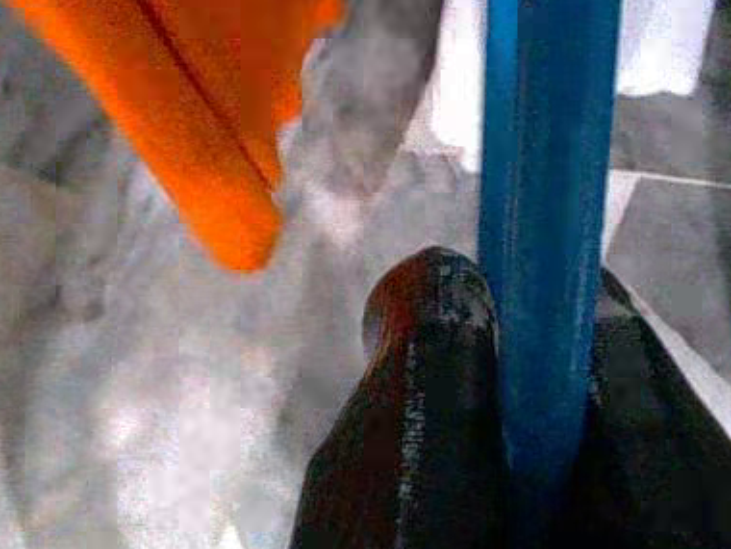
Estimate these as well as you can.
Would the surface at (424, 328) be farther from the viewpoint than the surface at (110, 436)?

No

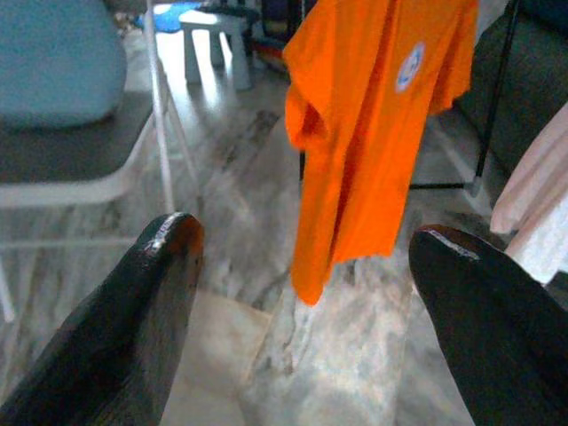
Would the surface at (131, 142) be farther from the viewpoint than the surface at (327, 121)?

Yes

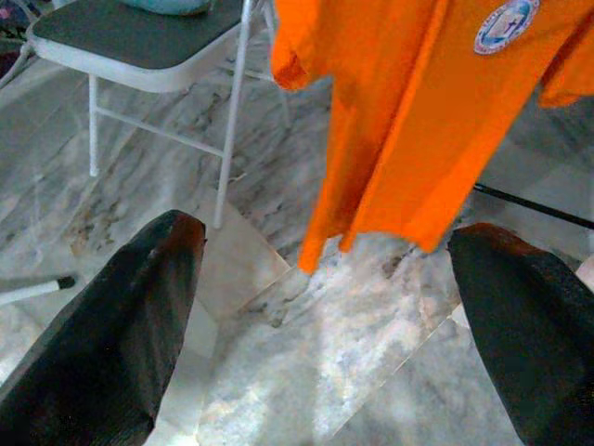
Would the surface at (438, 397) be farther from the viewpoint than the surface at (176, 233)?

Yes

